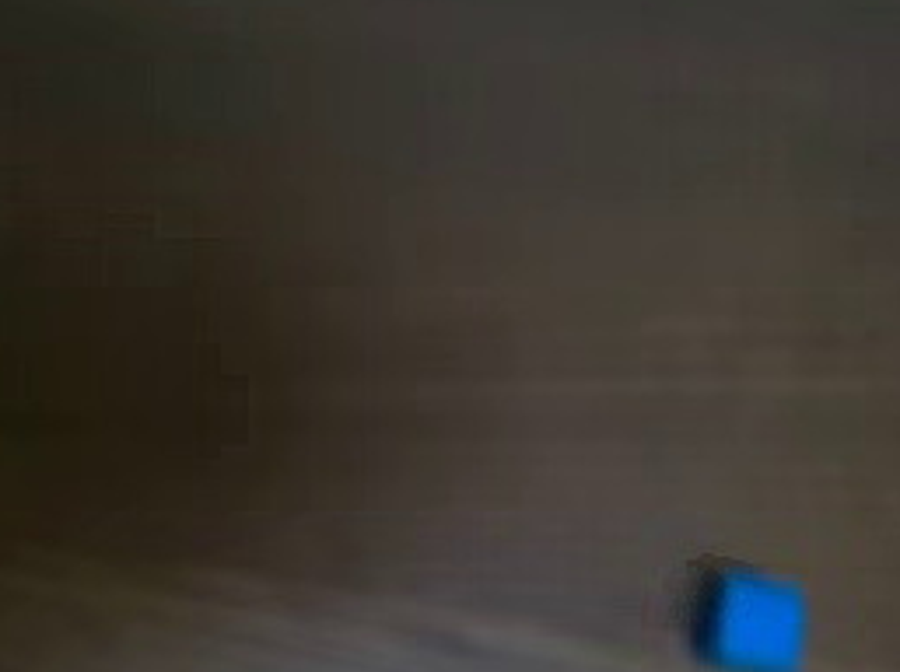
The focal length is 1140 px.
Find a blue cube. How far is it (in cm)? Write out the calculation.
Location: (751, 624)
Endpoints: (702, 607), (805, 641)
Apparent size = sqrt((805 - 702)**2 + (641 - 607)**2) = 108 px
Actual size ~ 3.5 cm
Depth = focal length * actual size / apparent size = 1140 * 3.5 / 108 = 36.9 cm
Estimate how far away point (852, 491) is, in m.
0.423
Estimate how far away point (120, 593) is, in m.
0.390
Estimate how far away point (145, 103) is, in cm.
43.2
